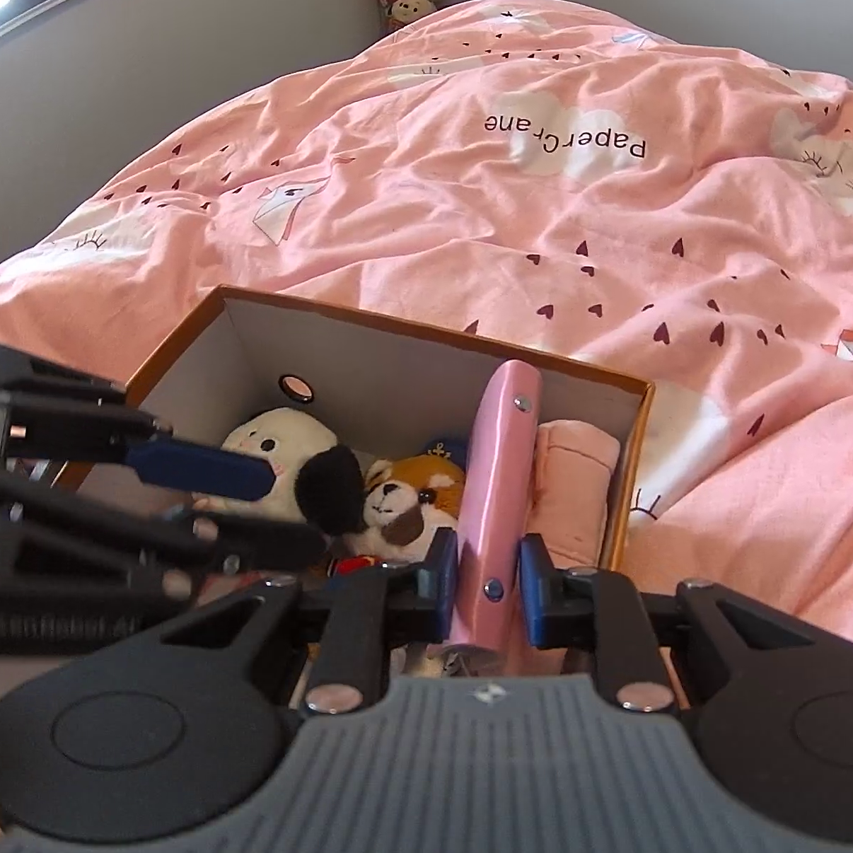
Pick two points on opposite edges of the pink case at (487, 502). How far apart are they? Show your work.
True size ≈ 1.8 cm
Endpoints: (462, 499), (528, 509)
Size in pixels = √((528 - 462)² + (509 - 499)²) = 67 px
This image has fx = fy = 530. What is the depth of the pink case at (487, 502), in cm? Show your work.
Depth = focal length · true size / size in pixels = 530 · 1.8 / 67 = 14.2 cm
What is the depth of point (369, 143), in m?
0.505
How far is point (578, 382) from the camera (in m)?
0.216
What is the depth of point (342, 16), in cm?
150.5
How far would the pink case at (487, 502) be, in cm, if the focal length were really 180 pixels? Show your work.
Depth = focal length · true size / size in pixels = 180 · 1.8 / 67 = 4.8 cm
